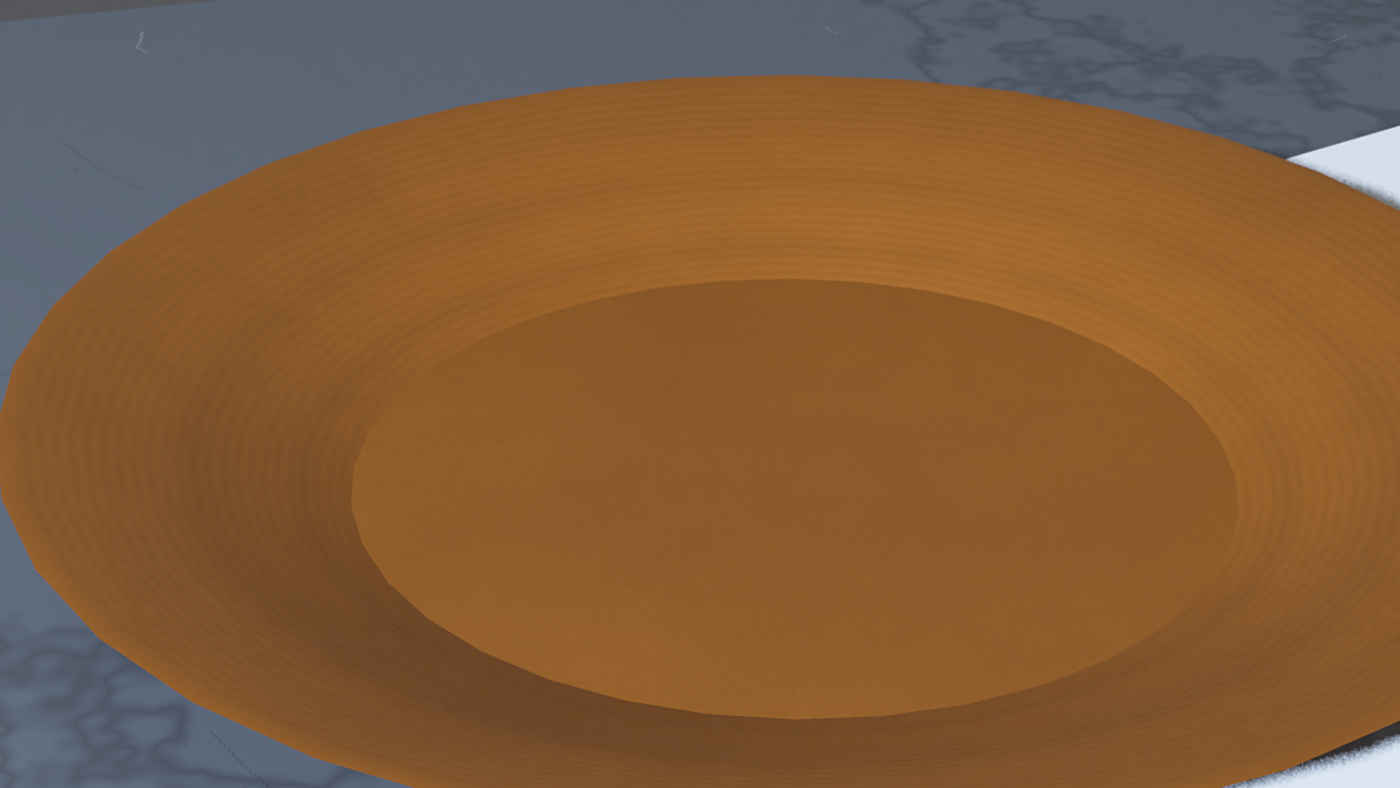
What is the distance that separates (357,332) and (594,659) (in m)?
0.087

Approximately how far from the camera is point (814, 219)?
47.6cm

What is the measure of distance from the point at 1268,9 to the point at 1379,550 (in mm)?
217

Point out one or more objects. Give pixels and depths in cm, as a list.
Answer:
- plate [743,445]: 42.3 cm

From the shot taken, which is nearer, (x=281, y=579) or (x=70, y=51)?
(x=281, y=579)

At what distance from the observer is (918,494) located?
1.349 ft

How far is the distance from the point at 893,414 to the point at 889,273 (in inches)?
1.69

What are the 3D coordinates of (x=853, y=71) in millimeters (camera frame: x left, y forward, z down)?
(-27, 553, -57)

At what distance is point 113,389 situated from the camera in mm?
413

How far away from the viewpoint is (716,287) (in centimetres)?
46.6

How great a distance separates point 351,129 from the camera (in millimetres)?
530

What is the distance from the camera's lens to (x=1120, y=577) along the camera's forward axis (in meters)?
0.393

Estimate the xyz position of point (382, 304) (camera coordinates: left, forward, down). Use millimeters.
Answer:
(46, 450, -13)

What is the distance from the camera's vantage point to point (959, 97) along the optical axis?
493mm

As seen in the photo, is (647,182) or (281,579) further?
(647,182)

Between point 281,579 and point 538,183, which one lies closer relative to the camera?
point 281,579

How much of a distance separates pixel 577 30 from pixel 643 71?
0.92 inches

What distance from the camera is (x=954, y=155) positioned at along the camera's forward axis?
1.588 ft
